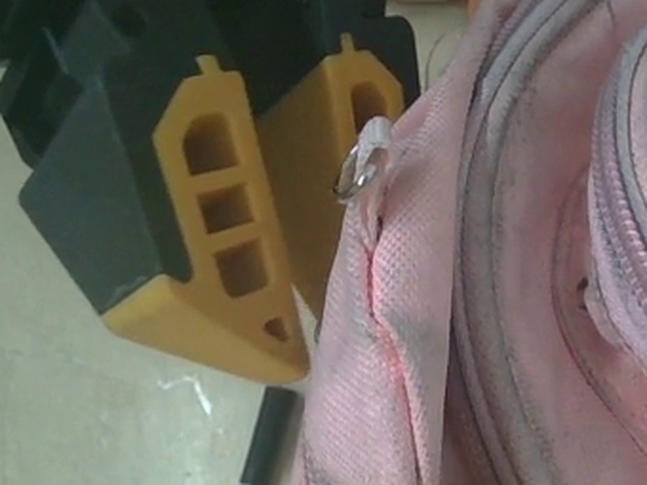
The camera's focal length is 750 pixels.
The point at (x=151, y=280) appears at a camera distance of 5.4 inches.
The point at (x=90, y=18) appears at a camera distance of 5.2 inches.
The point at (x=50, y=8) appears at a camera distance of 5.3 inches.
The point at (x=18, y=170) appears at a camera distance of 16.4 inches.
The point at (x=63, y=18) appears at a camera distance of 5.5 inches.
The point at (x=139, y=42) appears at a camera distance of 5.2 inches.
